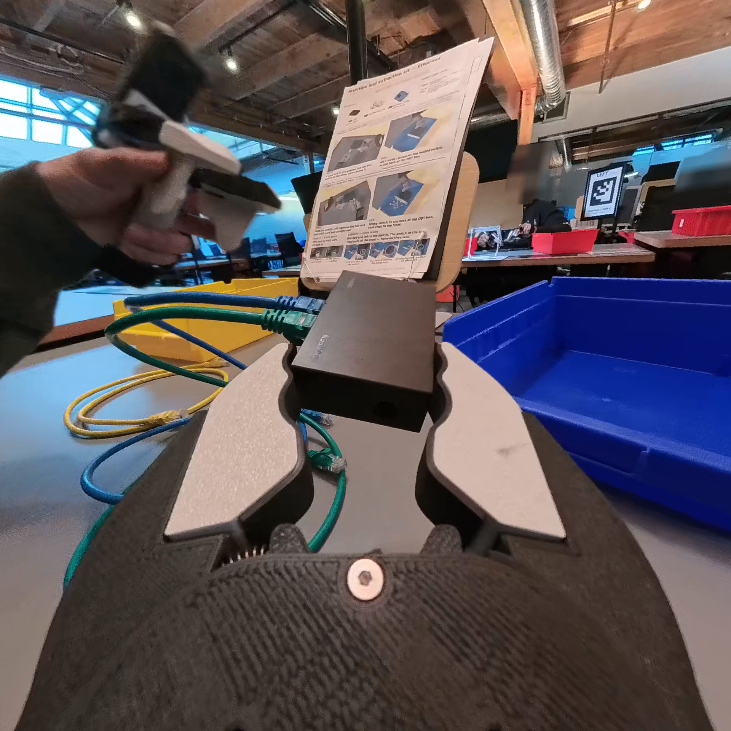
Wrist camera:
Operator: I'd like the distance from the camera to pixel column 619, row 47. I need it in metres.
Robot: 4.431 m
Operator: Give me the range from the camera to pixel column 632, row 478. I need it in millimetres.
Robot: 185 mm
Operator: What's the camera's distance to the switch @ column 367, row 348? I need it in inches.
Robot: 4.8 in
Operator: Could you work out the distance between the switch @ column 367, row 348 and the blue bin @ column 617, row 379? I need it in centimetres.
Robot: 36.7 cm
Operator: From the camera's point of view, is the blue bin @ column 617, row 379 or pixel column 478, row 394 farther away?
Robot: The blue bin @ column 617, row 379
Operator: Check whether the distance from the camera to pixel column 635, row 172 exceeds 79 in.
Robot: Yes
